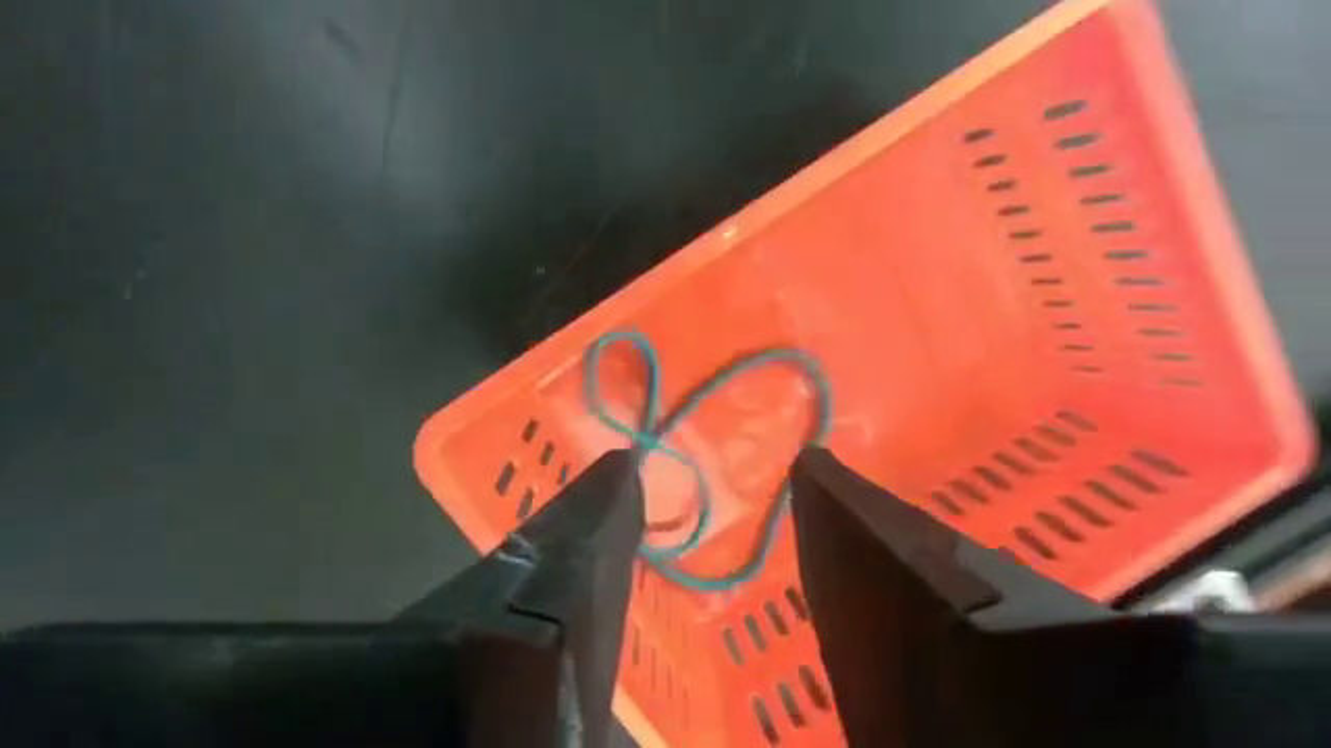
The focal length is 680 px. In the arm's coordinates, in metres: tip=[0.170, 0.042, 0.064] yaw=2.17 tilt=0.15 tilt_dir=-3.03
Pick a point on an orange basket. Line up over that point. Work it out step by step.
Orange basket: pixel (995, 262)
Going straight down, the gripper lands at: (684, 382)
Gap right in the picture ≈ 0.086 m
Gap up in the picture ≈ 0.032 m
Picture right, in the arm's axes = (cos(yaw), sin(yaw)) = (cos(2.17), sin(2.17)) = (-0.564, 0.826)
Picture up, in the arm's axes = (-sin(yaw), cos(yaw)) = (-0.826, -0.564)
Move = gap right * picture right + gap up * picture up = 0.086 * (-0.564, 0.826) + 0.032 * (-0.826, -0.564) = (-0.075, 0.053) m
Goal = tip + move = (0.170, 0.042) + (-0.075, 0.053) = (0.095, 0.095) m
Length of the move = sqrt((-0.075)^2 + 0.053^2) = 0.092 m
Lined up already (within 0.02 m)? 0.092 >= 0.02, so no
